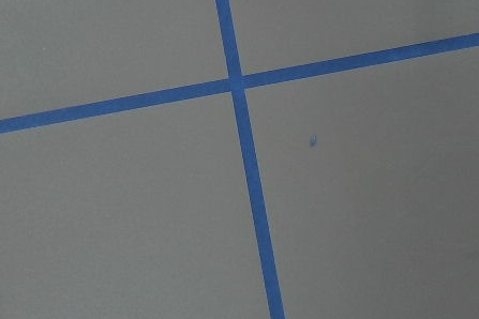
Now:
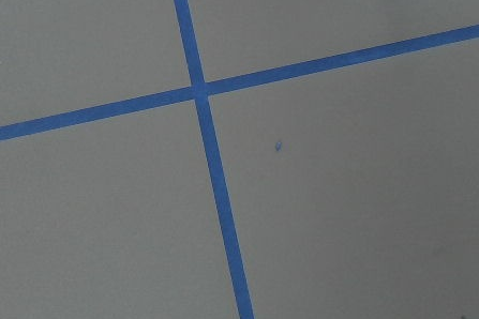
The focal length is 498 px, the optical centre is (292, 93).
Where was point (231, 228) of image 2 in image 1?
[264, 221]
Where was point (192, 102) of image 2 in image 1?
[229, 94]
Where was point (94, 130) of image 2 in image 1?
[133, 118]
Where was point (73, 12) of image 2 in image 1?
[115, 1]
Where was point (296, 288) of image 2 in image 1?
[326, 283]
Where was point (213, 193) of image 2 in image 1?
[247, 185]
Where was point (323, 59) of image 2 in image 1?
[361, 55]
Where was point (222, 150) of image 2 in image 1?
[257, 143]
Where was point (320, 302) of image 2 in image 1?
[350, 298]
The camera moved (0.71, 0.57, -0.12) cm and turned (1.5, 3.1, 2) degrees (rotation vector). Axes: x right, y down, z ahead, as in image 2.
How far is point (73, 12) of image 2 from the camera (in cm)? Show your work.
Match in image 1: (115, 1)
Lens distortion: small
Without the rotation = (115, 1) rotated by (-1.5, -3.1, -2) degrees = (82, 19)
Parallax in x = 82 - 73 = 9 px, too small to triangulate
Depth ≈ 37.3 cm
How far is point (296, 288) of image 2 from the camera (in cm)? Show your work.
Match in image 1: (326, 283)
Lens distortion: small
Without the rotation = (326, 283) rotated by (-1.5, -3.1, -2) degrees = (306, 297)
Parallax in x = 306 - 296 = 10 px
Pixels from centre = 306 - 292 = 14 px
Depth = (focal length * move right - pixels from centre * move ahead) / parallax = (498 * 0.71 - 14 * (-0.12)) / 10 = (353.58 - (-1.68)) / 10 = 355.26 / 10 = 35.5 cm
